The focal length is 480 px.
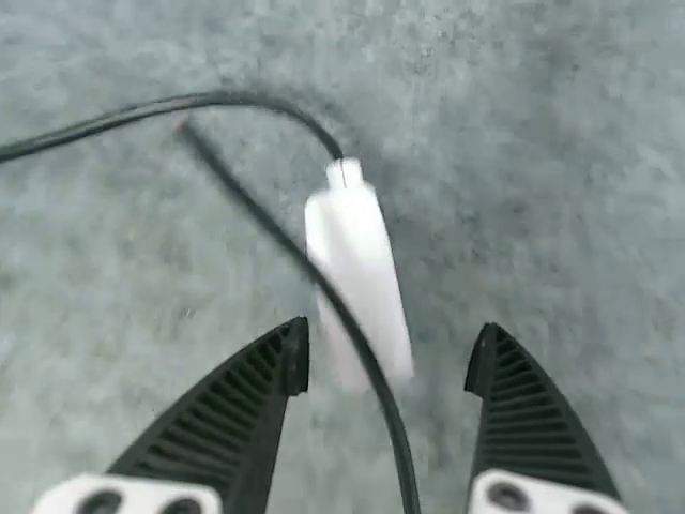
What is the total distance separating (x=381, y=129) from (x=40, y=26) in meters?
0.11

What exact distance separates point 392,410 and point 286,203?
0.07 metres

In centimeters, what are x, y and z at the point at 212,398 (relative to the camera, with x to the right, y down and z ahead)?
(-2.8, 2.8, 9.5)

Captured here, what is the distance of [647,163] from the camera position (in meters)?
0.17

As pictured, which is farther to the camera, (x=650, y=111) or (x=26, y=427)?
(x=650, y=111)

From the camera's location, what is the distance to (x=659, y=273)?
0.544ft

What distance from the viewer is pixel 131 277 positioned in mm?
152

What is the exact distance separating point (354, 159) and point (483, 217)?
0.156ft

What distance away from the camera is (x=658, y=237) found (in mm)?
166

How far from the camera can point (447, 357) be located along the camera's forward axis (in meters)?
0.16

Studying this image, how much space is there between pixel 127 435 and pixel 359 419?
0.235 ft

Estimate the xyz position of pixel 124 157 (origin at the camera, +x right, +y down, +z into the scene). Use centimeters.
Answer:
(-7.2, -3.2, 15.3)

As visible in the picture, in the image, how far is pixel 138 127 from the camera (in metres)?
0.15

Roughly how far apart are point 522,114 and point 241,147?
96 mm

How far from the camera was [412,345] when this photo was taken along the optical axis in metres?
0.16

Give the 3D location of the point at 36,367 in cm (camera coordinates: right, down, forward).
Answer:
(-9.7, 3.4, 14.8)

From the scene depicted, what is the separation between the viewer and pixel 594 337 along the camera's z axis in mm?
164

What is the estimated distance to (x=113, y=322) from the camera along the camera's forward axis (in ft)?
0.49

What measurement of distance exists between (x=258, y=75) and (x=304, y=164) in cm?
3.3

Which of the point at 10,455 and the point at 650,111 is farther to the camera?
the point at 650,111
